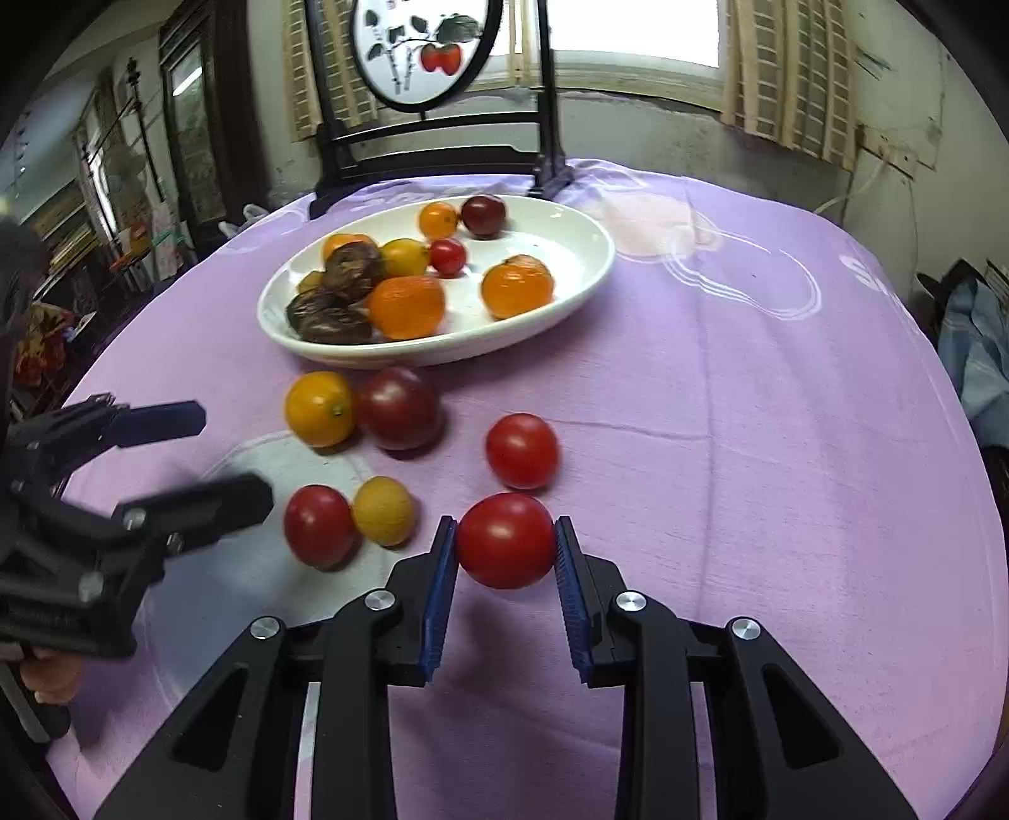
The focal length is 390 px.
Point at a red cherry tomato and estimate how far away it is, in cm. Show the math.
Location: (506, 547)
Opposite edges: (456, 540), (554, 540)
Span in the image = 554 - 456 = 98 px
Physical span ≈ 2.9 cm
Depth = focal length × physical span / span in the image = 390 × 2.9 / 98 = 11.5 cm
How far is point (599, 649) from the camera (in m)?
0.07
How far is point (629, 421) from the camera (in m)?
0.18
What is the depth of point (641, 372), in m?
0.20
